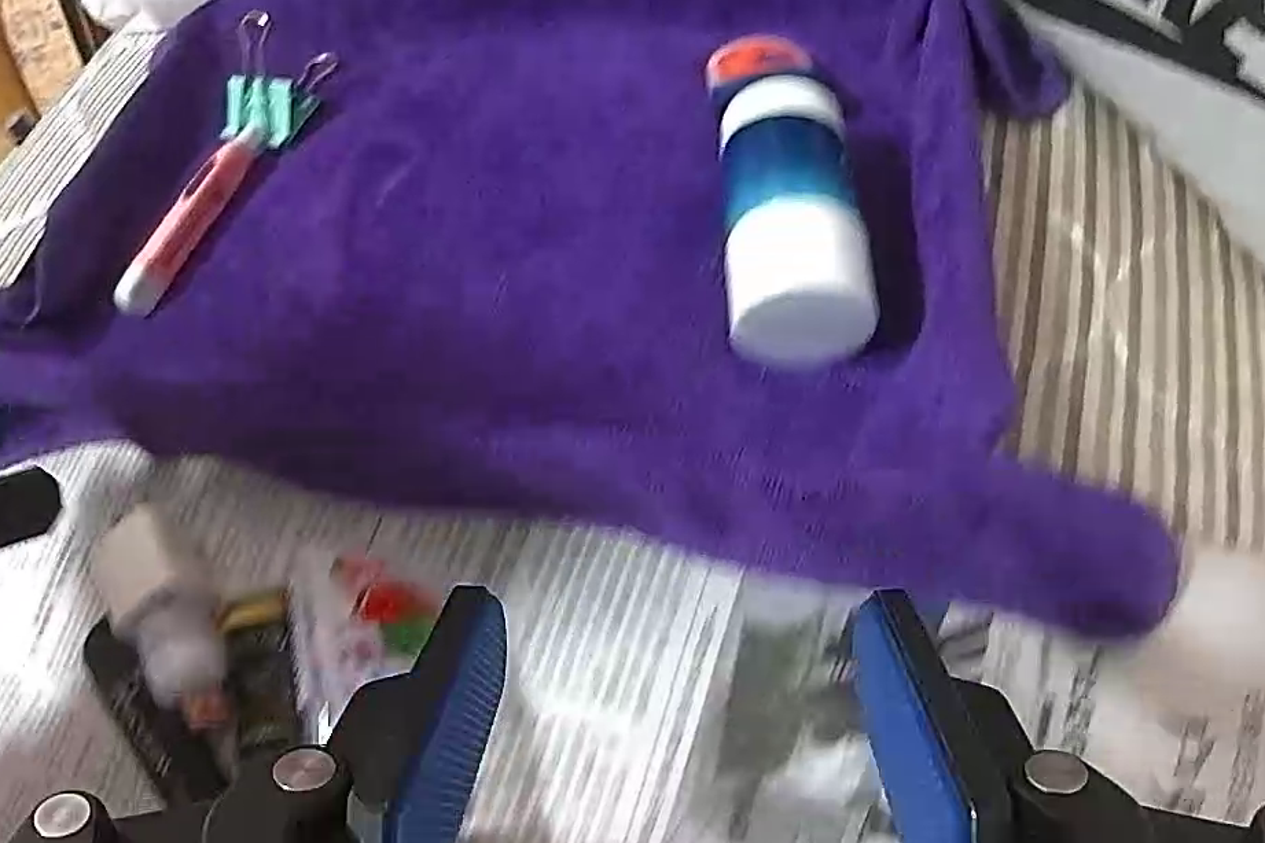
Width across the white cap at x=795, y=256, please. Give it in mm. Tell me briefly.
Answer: The physical width of the white cap at x=795, y=256 comes out to 34 mm.
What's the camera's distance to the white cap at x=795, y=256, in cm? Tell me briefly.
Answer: The white cap at x=795, y=256 appears at a camera distance of 19.2 cm.
